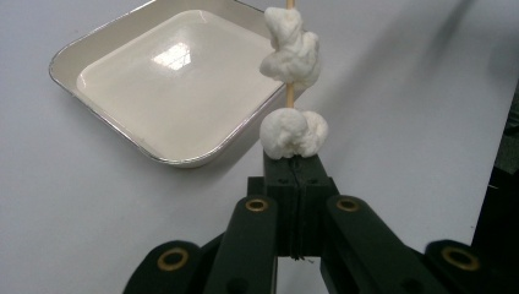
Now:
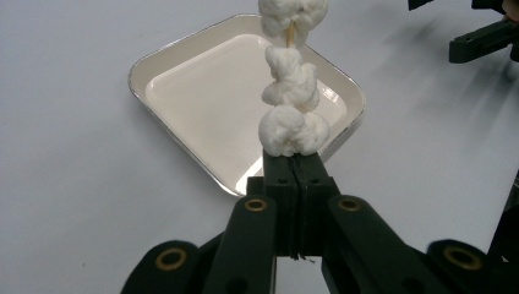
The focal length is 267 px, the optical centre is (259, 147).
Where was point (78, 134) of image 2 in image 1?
[2, 135]
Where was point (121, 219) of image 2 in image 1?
[43, 216]
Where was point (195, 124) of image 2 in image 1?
[131, 105]
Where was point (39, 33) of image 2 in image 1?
out of view
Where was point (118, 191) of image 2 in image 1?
[42, 187]
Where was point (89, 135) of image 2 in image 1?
[14, 135]
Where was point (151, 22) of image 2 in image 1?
[88, 18]
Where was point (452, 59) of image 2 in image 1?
out of view
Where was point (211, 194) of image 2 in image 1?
[148, 173]
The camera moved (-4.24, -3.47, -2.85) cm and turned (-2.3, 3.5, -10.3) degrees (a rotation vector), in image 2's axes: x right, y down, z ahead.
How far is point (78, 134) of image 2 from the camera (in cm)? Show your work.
In image 1: (2, 135)
Lens distortion: small
Corrected for the turn = (2, 135) rotated by (2.3, -3.5, 10.3) degrees = (-25, 73)
Disparity in x = -25 - 78 = -103 px
Pixels from centre = -25 - 259 = -284 px
Depth = (focal length * move right - pixels from centre * move ahead) / disparity = (267 * (-4.24) - (-284) * (-2.85)) / (-103) = (-1132.08 - 809.4) / (-103) = -1941.48 / (-103) = 18.8 cm
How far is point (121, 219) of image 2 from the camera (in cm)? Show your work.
In image 1: (43, 216)
Lens distortion: small
Corrected for the turn = (43, 216) rotated by (2.3, -3.5, 10.3) degrees = (8, 165)
Disparity in x = 8 - 121 = -113 px
Pixels from centre = 8 - 259 = -251 px
Depth = (focal length * move right - pixels from centre * move ahead) / disparity = (267 * (-4.24) - (-251) * (-2.85)) / (-113) = (-1132.08 - 715.35) / (-113) = -1847.43 / (-113) = 16.3 cm
